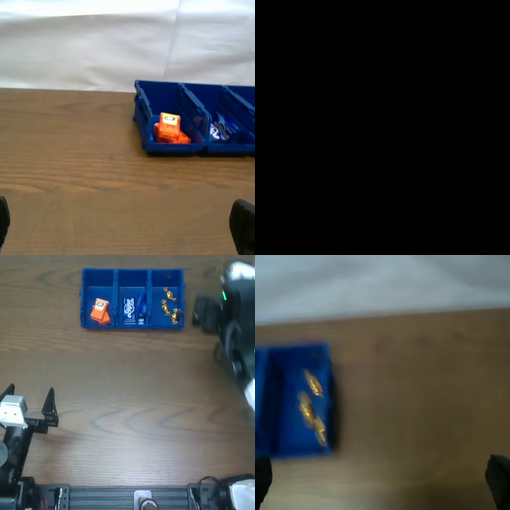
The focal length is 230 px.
(1) Quick one: fingertip distance to the tray @ x=177, y=147?
Solution: Around 29.9 centimeters.
